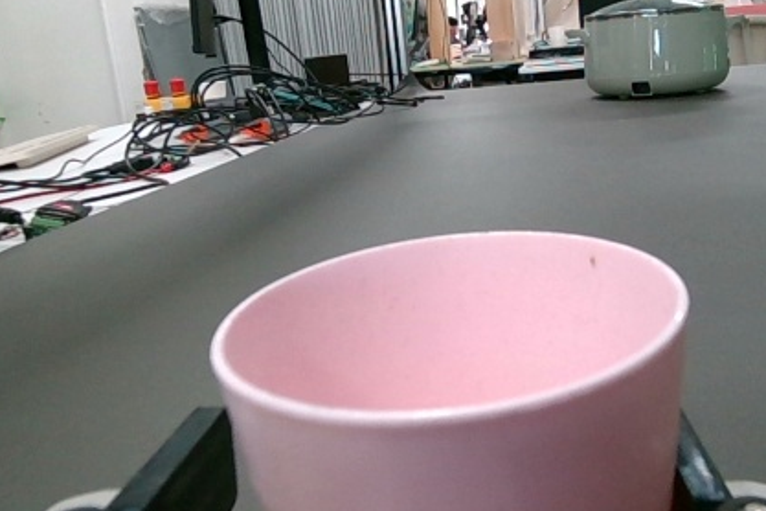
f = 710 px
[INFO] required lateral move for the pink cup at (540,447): Right.
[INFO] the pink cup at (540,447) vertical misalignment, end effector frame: 33 mm up.
